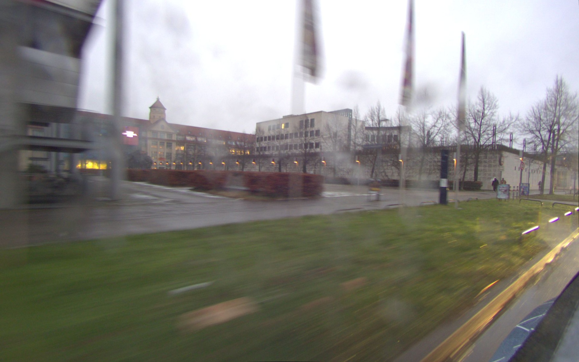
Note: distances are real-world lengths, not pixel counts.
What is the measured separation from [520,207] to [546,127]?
2380 cm

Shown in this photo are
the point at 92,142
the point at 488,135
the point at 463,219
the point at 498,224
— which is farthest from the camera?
the point at 488,135

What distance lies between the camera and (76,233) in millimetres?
6434

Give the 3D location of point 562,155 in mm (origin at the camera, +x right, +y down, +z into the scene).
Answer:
(28556, -2225, 30845)

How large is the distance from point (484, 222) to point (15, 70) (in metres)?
11.6

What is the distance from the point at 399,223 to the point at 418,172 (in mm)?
46829

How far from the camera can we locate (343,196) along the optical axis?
1819 centimetres

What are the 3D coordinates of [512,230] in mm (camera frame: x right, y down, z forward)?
(6009, 1350, 7933)

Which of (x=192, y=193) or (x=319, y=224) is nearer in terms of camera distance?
(x=319, y=224)

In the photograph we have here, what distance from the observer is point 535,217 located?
34.8ft

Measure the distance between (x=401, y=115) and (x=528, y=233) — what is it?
33782 mm

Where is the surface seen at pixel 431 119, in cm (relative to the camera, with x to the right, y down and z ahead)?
(2013, -769, 4143)

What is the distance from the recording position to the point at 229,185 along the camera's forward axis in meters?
20.3

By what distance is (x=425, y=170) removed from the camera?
50010mm

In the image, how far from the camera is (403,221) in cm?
881

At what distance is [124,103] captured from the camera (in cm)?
1267

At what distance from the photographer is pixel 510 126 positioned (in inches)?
1273

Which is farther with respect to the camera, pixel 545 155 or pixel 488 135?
pixel 488 135

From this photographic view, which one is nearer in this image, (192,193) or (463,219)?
(463,219)

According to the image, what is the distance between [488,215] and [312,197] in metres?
8.17

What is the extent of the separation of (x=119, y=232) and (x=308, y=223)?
15.0 ft

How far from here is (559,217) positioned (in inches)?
412

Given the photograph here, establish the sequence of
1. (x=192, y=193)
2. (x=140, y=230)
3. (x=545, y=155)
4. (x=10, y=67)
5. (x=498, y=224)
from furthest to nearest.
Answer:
(x=545, y=155) → (x=192, y=193) → (x=498, y=224) → (x=140, y=230) → (x=10, y=67)
